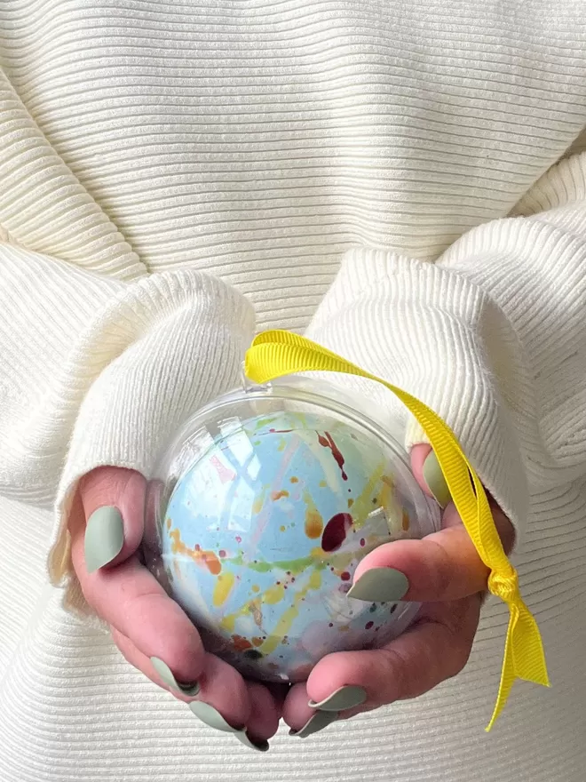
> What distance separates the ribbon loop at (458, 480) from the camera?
32.1 cm.
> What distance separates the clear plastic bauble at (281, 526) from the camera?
30.8 cm.
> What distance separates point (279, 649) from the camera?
31.7 cm.
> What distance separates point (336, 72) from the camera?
47.5 cm.
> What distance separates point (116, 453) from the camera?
34.6 cm.
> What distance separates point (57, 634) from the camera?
43.5 cm.
